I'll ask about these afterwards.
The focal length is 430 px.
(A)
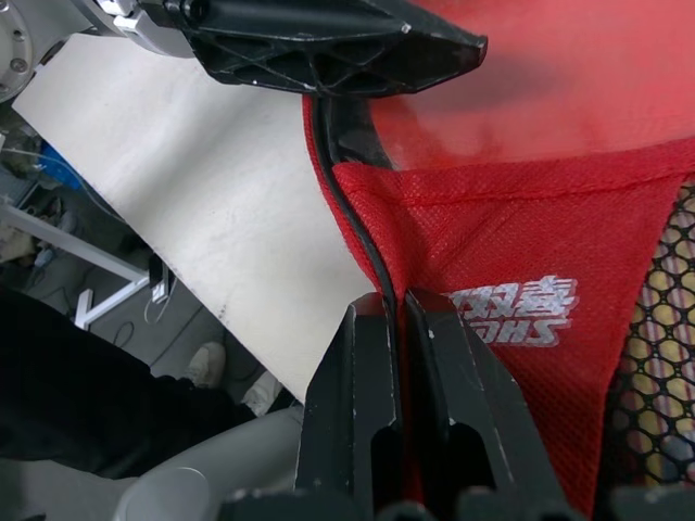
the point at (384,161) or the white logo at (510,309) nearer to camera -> white logo at (510,309)
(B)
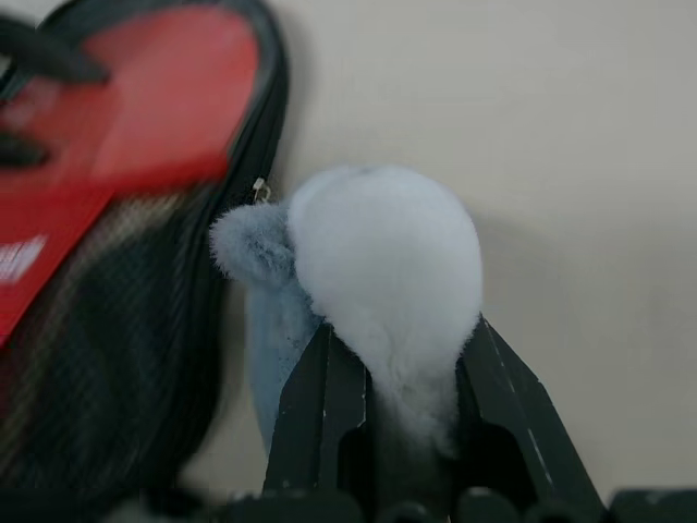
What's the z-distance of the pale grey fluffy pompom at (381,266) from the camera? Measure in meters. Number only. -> 0.068
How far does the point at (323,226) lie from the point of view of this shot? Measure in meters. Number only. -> 0.074
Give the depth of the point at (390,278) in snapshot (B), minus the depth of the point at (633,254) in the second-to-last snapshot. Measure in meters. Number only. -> -0.023
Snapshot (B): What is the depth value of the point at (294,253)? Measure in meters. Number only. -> 0.087
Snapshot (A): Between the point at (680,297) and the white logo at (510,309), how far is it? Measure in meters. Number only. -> 0.035
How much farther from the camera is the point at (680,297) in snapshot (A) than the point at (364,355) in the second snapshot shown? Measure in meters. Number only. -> 0.024
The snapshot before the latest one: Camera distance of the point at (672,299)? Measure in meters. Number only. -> 0.090
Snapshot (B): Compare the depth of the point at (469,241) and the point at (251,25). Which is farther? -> point at (251,25)
